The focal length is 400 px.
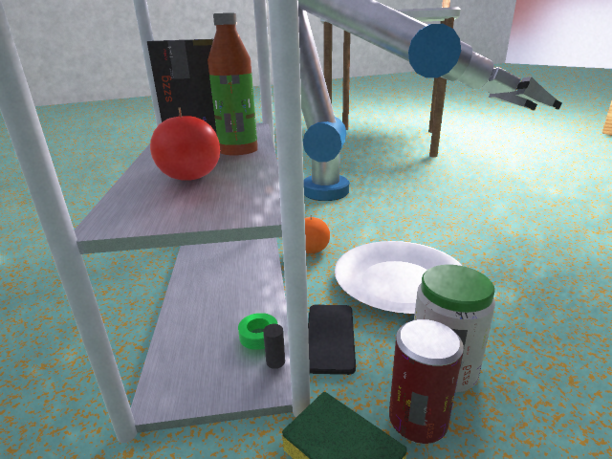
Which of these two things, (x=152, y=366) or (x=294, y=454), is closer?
(x=294, y=454)

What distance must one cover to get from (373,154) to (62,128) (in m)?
1.601

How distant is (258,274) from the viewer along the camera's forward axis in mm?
723

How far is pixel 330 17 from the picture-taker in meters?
0.868

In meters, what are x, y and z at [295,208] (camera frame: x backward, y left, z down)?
(-0.348, 0.010, -0.018)

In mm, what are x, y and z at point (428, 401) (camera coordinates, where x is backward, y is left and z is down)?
(-400, -123, 172)

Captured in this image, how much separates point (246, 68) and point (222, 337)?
0.377 meters

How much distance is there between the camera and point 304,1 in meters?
0.873

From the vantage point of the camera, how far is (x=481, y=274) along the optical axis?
0.479 m

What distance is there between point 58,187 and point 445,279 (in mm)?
405

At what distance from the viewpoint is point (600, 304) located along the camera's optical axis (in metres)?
0.641

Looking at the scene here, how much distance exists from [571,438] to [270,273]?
48.3 cm

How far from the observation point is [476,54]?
0.829 meters

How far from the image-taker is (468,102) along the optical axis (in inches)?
94.10

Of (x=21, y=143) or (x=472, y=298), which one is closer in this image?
(x=21, y=143)

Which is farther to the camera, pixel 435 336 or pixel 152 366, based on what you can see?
pixel 152 366

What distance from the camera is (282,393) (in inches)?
19.04
